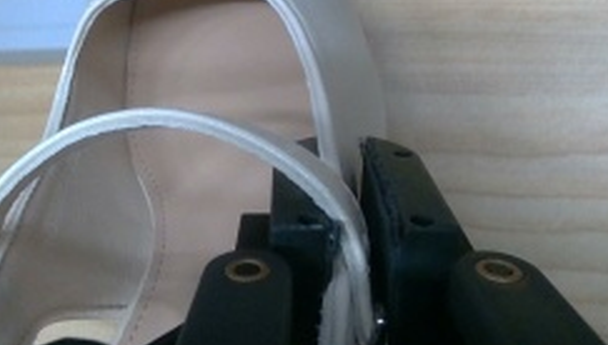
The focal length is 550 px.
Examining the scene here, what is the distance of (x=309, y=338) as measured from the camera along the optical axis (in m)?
0.08

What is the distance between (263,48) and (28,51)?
0.10 m

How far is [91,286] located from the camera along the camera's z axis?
0.15 meters

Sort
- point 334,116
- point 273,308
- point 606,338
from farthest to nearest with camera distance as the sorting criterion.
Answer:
point 606,338 → point 334,116 → point 273,308

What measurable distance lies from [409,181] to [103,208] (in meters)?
0.10

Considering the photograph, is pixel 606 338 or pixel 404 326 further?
pixel 606 338

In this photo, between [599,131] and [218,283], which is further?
[599,131]

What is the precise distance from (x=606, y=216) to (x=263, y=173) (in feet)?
0.32

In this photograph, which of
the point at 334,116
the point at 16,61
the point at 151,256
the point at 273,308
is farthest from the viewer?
the point at 16,61

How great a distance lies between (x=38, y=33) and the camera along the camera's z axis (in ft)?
0.67

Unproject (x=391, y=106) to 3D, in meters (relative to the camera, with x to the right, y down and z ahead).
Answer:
(0.027, -0.021, 0.171)

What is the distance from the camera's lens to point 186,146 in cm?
17.3

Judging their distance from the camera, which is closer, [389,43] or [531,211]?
[531,211]

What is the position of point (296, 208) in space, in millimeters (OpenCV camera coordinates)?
(-1, 6, 86)

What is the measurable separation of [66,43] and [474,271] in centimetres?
18.0

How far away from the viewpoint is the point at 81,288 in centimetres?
14.6

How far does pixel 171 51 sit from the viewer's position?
18.7cm

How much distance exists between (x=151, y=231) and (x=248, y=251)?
3.70 inches

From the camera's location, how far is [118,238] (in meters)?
0.16

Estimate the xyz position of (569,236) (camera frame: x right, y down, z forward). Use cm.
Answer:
(7.2, 1.7, 15.0)

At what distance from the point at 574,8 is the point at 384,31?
0.187 feet

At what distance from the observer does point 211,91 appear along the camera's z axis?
18.2cm

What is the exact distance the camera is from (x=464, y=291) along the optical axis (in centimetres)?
7.0
